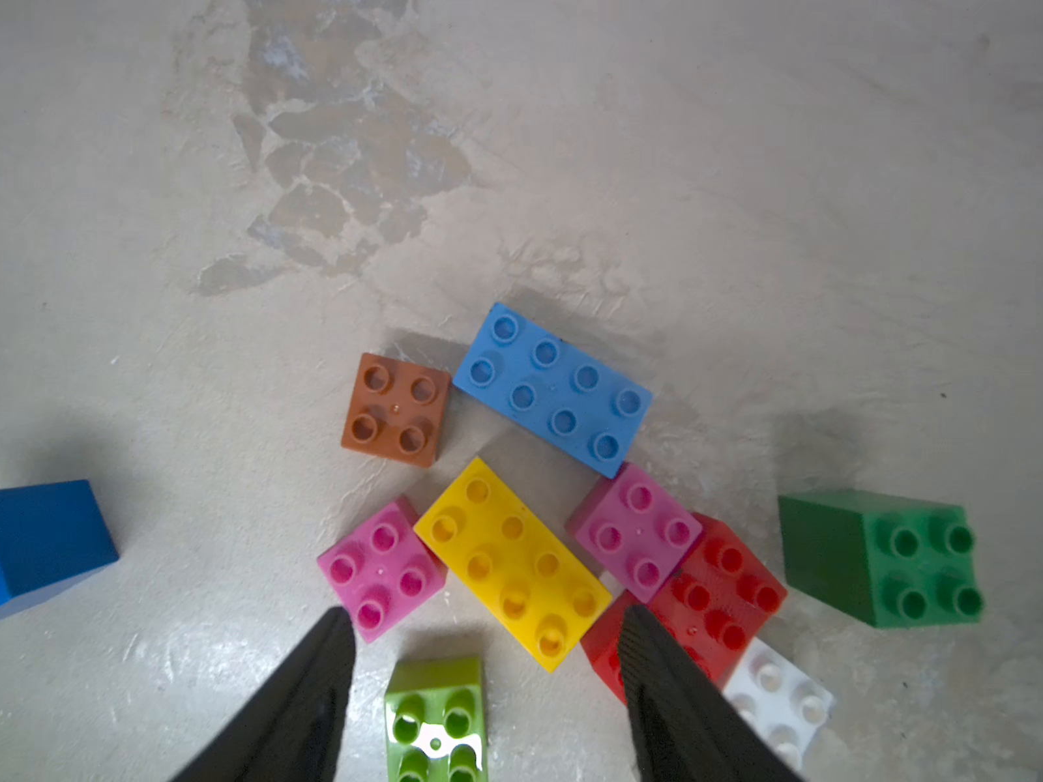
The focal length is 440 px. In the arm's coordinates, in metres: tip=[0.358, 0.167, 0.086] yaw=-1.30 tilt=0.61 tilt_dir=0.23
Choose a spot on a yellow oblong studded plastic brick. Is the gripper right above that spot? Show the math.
Yellow oblong studded plastic brick: pixel (511, 566)
Where the gripper would land: (485, 574)
Gap right in the image ≈ 0.009 m
Gap up in the image ≈ 0.003 m
Image right, in the arm's axes = (cos(yaw), sin(yaw)) = (cos(-1.30), sin(-1.30)) = (0.267, -0.964)
Image up, in the arm's axes = (-sin(yaw), cos(yaw)) = (0.964, 0.267)
Move = gap right × image right + gap up × image up = 0.009 × (0.267, -0.964) + 0.003 × (0.964, 0.267) = (0.005, -0.008) m
Target = tip + move = (0.358, 0.167) + (0.005, -0.008) = (0.363, 0.159) m
Distance to move = √(0.005² + (-0.008)²) = 0.009 m
Lined up (within 0.02 m)? 0.009 < 0.02, so yes
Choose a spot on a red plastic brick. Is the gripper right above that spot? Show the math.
Red plastic brick: pixel (721, 595)
Where the gripper would land: (485, 574)
Gap right in the image ≈ 0.080 m
Gap up in the image ≈ -0.007 m
Image right, in the arm's axes = (cos(yaw), sin(yaw)) = (cos(-1.30), sin(-1.30)) = (0.267, -0.964)
Image up, in the arm's axes = (-sin(yaw), cos(yaw)) = (0.964, 0.267)
Move = gap right × image right + gap up × image up = 0.080 × (0.267, -0.964) + (-0.007) × (0.964, 0.267) = (0.015, -0.079) m
Target = tip + move = (0.358, 0.167) + (0.015, -0.079) = (0.373, 0.088) m
Distance to move = √(0.015² + (-0.079)²) = 0.080 m
Lined up (within 0.02 m)? 0.080 ≥ 0.02, so no
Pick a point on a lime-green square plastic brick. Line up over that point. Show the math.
Lime-green square plastic brick: pixel (436, 717)
Where the gripper would land: (485, 574)
Gap right in the image ≈ -0.016 m
Gap up in the image ≈ -0.042 m
Image right, in the arm's axes = (cos(yaw), sin(yaw)) = (cos(-1.30), sin(-1.30)) = (0.267, -0.964)
Image up, in the arm's axes = (-sin(yaw), cos(yaw)) = (0.964, 0.267)
Move = gap right × image right + gap up × image up = -0.016 × (0.267, -0.964) + (-0.042) × (0.964, 0.267) = (-0.045, 0.004) m
Target = tip + move = (0.358, 0.167) + (-0.045, 0.004) = (0.313, 0.171) m
Distance to move = √((-0.045)² + 0.004²) = 0.045 m
Lined up before the move (within 0.02 m)? 0.045 ≥ 0.02, so no
